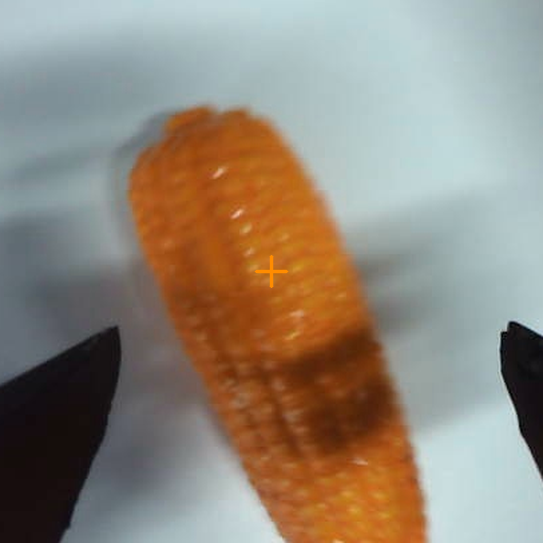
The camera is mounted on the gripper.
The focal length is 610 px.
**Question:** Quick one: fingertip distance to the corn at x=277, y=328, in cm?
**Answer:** 2.4

